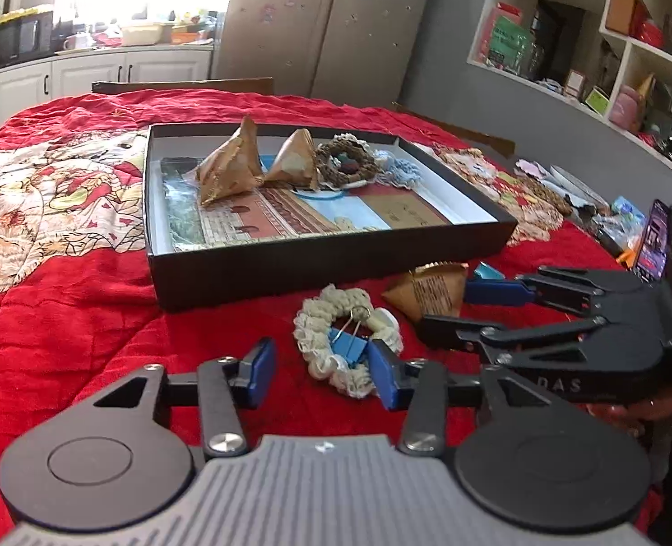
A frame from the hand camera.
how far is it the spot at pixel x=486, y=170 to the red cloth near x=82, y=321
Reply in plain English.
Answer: Measured point to point, the spot at pixel x=486, y=170 and the red cloth near x=82, y=321 are 62.8 cm apart.
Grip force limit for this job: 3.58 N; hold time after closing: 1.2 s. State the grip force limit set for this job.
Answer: 3.58 N
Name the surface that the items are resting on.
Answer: A red patterned cloth
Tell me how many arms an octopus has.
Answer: An octopus has eight arms.
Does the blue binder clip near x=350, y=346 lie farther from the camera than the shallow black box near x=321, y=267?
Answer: No.
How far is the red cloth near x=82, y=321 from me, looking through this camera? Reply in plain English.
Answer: The range from the camera to the red cloth near x=82, y=321 is 14.6 cm.
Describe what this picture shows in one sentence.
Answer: Two black gripper devices reach over a red cloth where a cream scrunchie, a blue binder clip and a brown packet lie in front of a shallow black box holding more packets and scrunchies.
